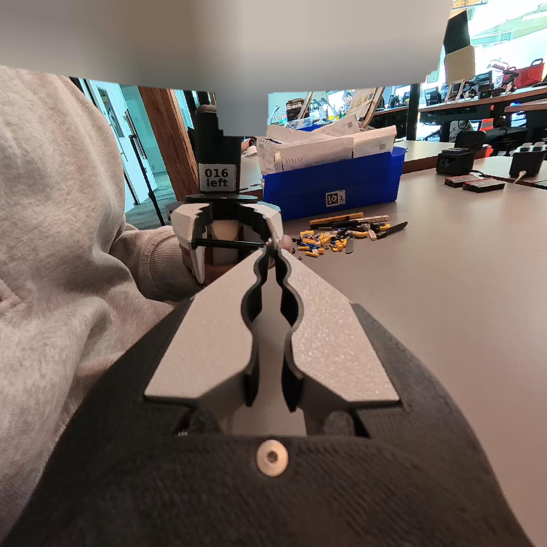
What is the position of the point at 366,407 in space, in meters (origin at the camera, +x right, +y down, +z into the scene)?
(0.022, 0.032, 0.063)

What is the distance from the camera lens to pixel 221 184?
0.287 m

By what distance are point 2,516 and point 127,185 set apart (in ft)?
18.361

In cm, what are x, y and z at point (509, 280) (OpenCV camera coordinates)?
(25.3, 0.7, 28.5)

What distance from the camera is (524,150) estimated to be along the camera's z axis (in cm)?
55.5

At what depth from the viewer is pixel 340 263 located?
0.380 m

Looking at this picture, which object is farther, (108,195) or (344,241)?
(344,241)

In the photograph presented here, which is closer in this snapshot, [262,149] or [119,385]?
[119,385]

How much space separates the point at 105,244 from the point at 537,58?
687.4cm

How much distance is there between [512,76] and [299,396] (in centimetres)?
310.3

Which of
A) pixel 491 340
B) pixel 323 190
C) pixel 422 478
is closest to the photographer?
pixel 422 478

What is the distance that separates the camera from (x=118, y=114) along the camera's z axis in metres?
4.817

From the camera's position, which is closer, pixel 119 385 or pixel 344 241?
pixel 119 385

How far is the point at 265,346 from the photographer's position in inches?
10.29

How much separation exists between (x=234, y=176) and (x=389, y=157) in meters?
0.370

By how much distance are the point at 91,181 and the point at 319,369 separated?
252mm

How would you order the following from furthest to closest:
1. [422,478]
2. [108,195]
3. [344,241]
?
[344,241], [108,195], [422,478]

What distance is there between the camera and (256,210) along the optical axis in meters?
0.216

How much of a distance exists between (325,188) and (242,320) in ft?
1.668

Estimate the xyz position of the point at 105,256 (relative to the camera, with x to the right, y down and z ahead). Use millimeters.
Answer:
(-159, -16, 250)

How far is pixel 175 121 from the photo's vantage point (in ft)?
5.406

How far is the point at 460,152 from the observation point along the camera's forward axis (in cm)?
63.6

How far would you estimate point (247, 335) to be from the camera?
0.081 m
